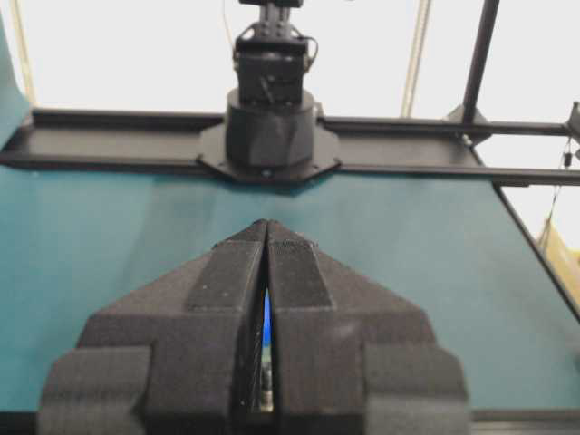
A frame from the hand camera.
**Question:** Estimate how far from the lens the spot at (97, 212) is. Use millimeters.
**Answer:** Somewhere near 748 millimeters.

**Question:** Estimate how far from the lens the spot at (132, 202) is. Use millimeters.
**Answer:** Somewhere near 772 millimeters.

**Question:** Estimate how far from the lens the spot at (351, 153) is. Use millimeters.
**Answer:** Somewhere near 924 millimeters.

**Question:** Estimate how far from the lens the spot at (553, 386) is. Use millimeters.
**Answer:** Somewhere near 494 millimeters.

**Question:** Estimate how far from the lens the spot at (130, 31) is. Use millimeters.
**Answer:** Somewhere near 1204 millimeters.

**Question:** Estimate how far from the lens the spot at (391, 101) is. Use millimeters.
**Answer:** Somewhere near 1351 millimeters.

